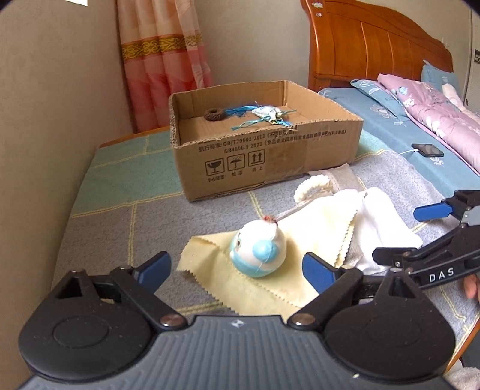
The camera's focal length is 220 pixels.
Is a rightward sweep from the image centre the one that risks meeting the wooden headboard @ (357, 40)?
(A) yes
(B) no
A
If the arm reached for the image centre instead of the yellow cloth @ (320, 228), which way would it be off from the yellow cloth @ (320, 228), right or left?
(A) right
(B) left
B
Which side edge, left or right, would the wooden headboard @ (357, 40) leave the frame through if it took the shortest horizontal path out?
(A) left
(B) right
B
